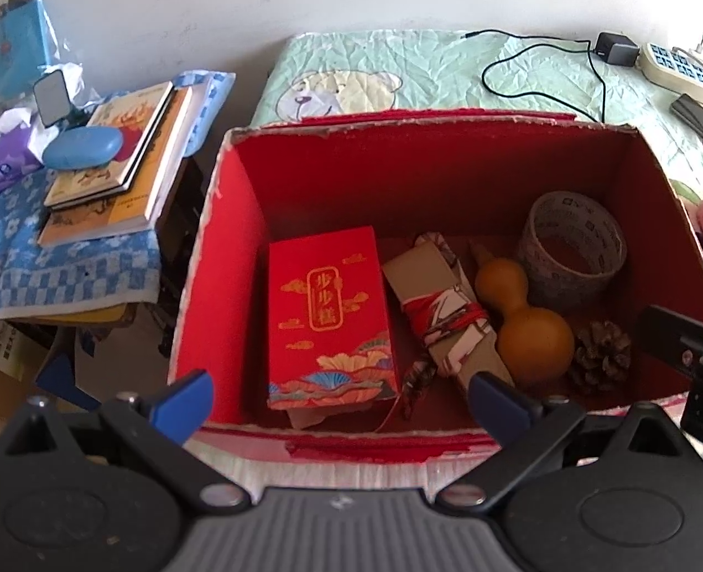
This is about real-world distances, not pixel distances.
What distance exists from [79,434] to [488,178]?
0.283 metres

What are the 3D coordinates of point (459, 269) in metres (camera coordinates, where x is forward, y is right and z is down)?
(0.305, 0.082, -0.012)

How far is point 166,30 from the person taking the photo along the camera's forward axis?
1.757ft

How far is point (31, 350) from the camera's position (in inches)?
38.14

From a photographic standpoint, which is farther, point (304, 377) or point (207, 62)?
point (207, 62)

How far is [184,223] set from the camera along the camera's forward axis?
0.644m

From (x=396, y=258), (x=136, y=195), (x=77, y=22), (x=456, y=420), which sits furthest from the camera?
(x=77, y=22)

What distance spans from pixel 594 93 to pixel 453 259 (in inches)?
14.30

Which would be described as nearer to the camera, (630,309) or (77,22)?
(630,309)

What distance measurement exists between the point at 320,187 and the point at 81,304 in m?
0.291

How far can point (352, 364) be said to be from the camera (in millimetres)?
252

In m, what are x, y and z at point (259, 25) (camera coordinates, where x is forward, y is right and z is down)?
(0.543, -0.144, -0.409)

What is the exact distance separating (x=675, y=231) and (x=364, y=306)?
21.1 cm

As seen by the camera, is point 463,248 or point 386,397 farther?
point 463,248

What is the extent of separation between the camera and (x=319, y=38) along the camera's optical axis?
0.546 meters

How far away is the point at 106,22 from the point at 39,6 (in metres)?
0.139

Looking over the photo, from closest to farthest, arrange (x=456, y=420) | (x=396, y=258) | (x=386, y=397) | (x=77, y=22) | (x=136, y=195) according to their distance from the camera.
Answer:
(x=386, y=397), (x=456, y=420), (x=396, y=258), (x=136, y=195), (x=77, y=22)

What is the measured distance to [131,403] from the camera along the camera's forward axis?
0.090m

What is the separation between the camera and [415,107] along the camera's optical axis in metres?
0.439

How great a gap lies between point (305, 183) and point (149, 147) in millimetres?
288

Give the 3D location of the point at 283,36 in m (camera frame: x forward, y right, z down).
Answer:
(0.563, -0.107, -0.395)

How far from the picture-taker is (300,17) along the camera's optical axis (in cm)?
53.3

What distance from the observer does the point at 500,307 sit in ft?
0.898
